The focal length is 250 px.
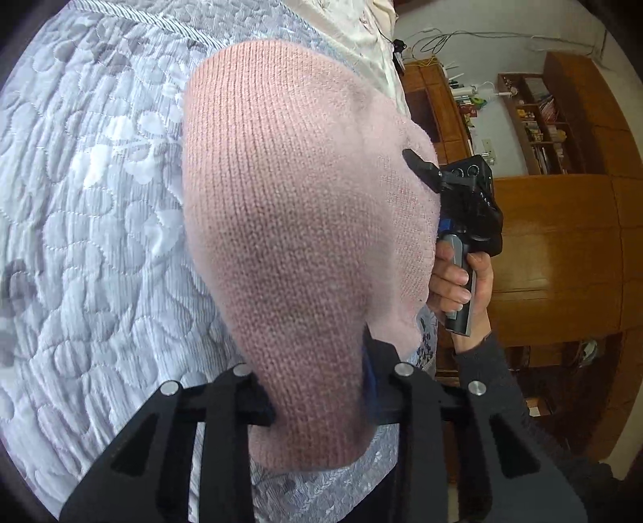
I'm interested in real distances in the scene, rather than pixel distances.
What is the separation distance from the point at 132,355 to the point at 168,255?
5.4 centimetres

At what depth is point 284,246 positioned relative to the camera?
0.077 meters

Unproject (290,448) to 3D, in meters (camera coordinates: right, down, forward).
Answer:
(-0.012, 0.068, 0.073)

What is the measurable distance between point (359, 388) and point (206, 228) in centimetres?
7.5

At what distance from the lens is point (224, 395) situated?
65 millimetres

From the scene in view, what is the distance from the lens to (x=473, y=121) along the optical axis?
1790mm

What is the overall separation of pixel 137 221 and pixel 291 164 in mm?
82

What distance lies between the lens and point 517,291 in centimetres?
121.0

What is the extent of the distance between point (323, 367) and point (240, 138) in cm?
8.1

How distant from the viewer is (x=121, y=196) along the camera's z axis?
0.281ft

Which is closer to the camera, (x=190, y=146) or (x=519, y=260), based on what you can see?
(x=190, y=146)

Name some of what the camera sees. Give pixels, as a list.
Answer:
- grey-white quilted bedspread (93, 200)
- dark sleeve (494, 374)

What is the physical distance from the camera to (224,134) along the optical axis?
0.071 meters

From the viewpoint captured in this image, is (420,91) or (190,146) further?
(420,91)

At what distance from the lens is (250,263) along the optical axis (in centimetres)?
7.5

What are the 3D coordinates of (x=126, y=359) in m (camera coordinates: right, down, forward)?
(-0.090, 0.044, 0.081)

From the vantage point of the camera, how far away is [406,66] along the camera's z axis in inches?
60.27

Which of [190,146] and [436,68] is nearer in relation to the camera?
[190,146]
